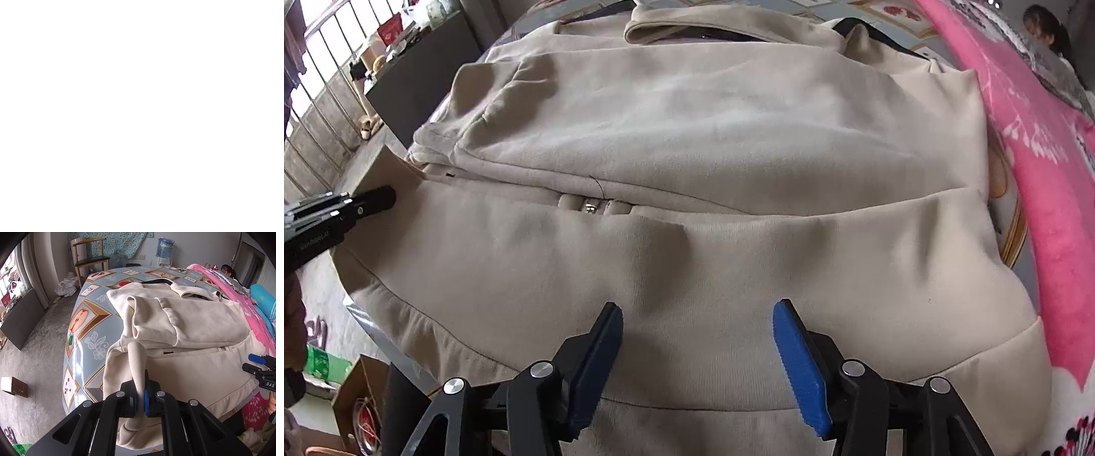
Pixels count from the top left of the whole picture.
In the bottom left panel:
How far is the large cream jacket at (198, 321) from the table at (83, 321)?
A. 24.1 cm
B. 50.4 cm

A. 24.1 cm

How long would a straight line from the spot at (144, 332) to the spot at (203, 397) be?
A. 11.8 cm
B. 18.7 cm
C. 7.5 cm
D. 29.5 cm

A. 11.8 cm

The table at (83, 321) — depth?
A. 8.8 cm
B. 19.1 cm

B. 19.1 cm

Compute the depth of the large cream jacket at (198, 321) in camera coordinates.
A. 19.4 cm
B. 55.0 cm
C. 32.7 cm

A. 19.4 cm

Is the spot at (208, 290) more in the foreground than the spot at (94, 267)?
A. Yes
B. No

A. Yes

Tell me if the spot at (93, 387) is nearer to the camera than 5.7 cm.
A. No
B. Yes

A. No

